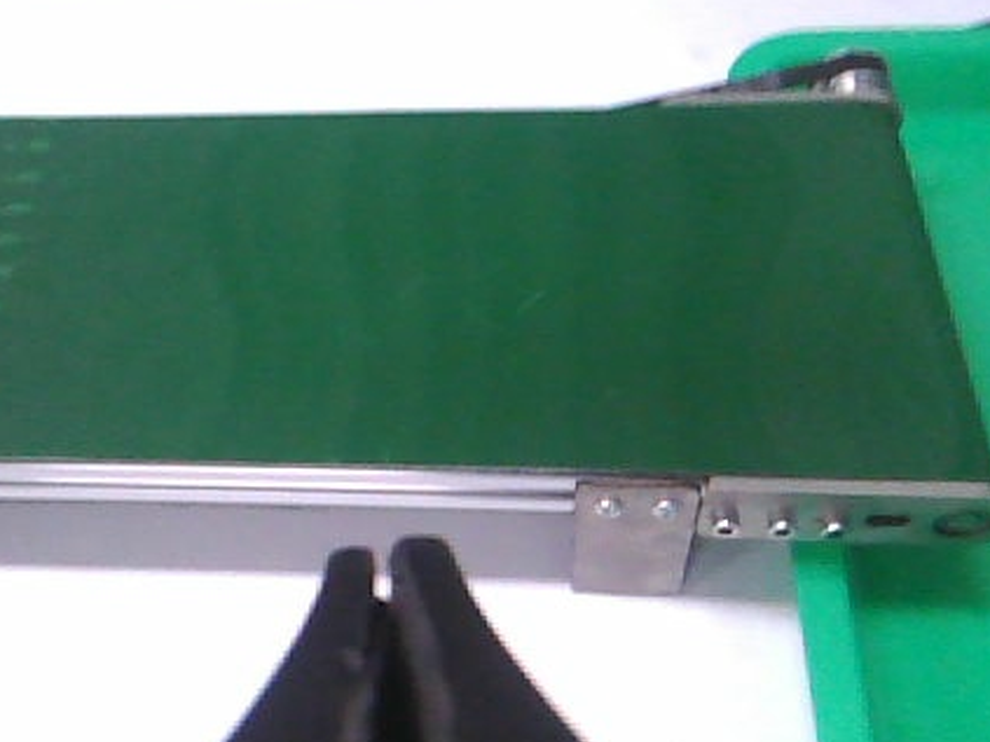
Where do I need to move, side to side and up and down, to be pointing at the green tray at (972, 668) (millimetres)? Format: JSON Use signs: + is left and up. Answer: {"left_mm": -168, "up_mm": -142}
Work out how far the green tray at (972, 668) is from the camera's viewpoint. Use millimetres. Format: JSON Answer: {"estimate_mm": 337}
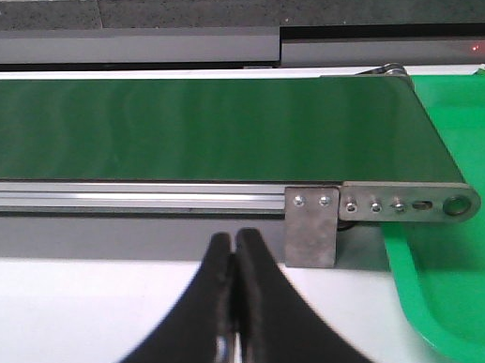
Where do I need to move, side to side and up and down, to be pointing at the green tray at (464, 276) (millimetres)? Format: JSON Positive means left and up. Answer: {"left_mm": -146, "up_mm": -116}
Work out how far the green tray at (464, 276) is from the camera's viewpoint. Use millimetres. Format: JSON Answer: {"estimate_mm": 300}
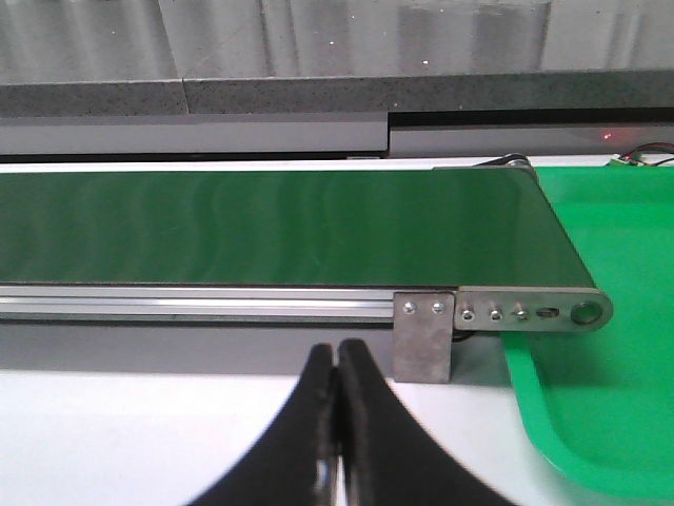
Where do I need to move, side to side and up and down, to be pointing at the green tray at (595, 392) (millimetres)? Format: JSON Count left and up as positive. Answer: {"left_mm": -146, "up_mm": -116}
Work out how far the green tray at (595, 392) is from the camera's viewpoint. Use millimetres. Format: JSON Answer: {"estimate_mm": 300}
